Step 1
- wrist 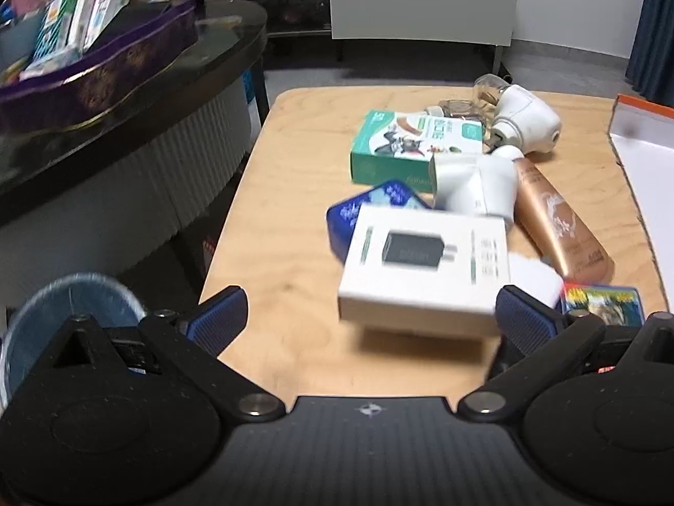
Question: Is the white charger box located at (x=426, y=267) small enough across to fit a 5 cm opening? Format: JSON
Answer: {"value": false}

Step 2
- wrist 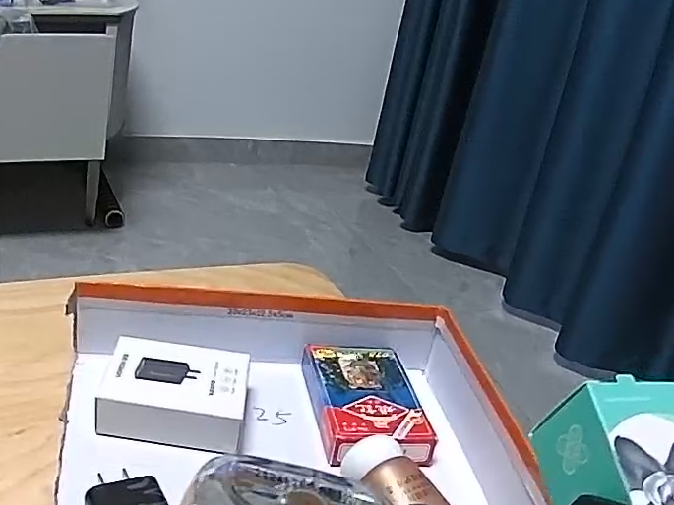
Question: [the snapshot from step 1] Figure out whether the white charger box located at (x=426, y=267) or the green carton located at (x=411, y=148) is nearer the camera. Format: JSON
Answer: {"value": "white charger box"}

